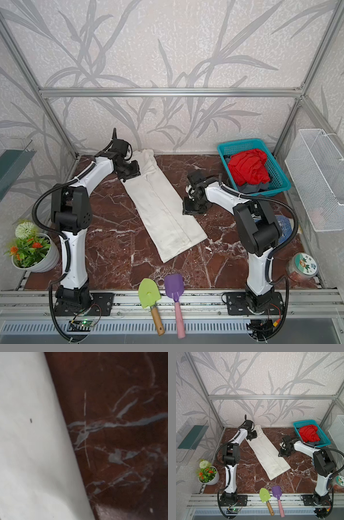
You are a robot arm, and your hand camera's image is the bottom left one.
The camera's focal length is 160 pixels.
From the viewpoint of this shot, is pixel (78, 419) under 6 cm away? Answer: No
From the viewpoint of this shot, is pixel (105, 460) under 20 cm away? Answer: Yes
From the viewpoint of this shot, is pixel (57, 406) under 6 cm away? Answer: No
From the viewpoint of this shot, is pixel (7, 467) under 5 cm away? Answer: No
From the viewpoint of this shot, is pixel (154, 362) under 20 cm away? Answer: Yes
